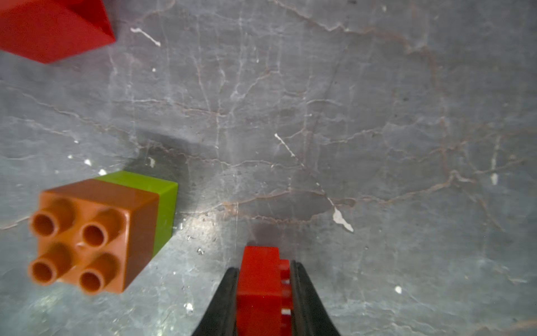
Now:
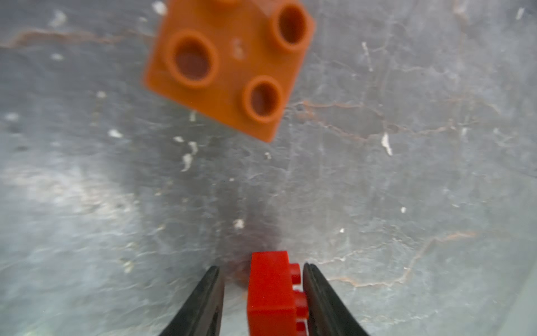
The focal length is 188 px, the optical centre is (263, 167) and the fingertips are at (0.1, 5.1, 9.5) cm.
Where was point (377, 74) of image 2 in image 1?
[303, 157]
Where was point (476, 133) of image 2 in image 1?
[529, 175]
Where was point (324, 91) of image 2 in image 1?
[242, 189]
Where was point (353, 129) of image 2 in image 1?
[287, 214]
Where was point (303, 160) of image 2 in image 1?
[236, 250]
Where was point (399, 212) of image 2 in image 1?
[392, 292]
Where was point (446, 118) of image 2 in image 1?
[442, 171]
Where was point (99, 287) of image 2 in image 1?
out of view
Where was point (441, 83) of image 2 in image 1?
[415, 135]
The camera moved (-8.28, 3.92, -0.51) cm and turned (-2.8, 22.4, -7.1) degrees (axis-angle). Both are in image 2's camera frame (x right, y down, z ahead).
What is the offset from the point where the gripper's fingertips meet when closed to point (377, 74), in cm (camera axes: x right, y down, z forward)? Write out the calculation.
In image 1: (303, 157)
Lens distortion: small
Without the rotation = (303, 157) rotated by (2.8, -22.4, 7.1) degrees = (230, 148)
Disparity in x = 230 − 377 = -147 px
Pixels from centre = 230 − 263 = -33 px
Depth = (focal length × move right − pixels from centre × move ahead) / disparity = (188 × (-8.28) − (-33) × (-0.51)) / (-147) = (-1556.64 − 16.83) / (-147) = -1573.47 / (-147) = 10.7 cm
Right of the camera ≈ 6.5 cm
Down from the camera ≈ -4.9 cm
Offset = (right, down, depth) − fingertips = (6.5, -4.9, 10.7) − (0.1, 5.1, 9.5) = (6.4, -10.0, 1.2) cm
Between the fingers? no
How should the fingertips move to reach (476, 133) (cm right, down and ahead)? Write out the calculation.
In image 1: (529, 175)
Lens distortion: small
Without the rotation = (529, 175) rotated by (2.8, -22.4, 7.1) degrees = (380, 183)
Disparity in x = 380 − 476 = -96 px
Pixels from centre = 380 − 263 = 117 px
Depth = (focal length × move right − pixels from centre × move ahead) / disparity = (188 × (-8.28) − 117 × (-0.51)) / (-96) = (-1556.64 − (-59.67)) / (-96) = -1496.97 / (-96) = 15.6 cm
Right of the camera ≈ 17.8 cm
Down from the camera ≈ -2.6 cm
Offset = (right, down, depth) − fingertips = (17.8, -2.6, 15.6) − (0.1, 5.1, 9.5) = (17.7, -7.7, 6.1) cm
Between the fingers? no
